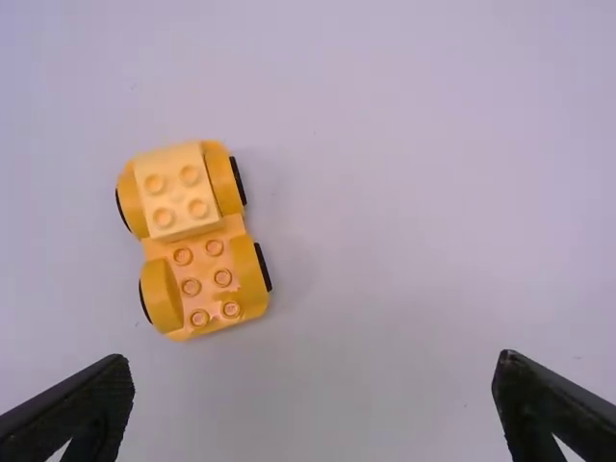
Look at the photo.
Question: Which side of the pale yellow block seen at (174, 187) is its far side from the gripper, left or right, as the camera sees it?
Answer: left

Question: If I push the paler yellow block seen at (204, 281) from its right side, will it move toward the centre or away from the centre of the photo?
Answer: away from the centre

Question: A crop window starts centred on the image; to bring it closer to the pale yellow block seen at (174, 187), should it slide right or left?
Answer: left

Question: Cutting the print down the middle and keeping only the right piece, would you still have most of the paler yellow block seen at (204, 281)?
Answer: no

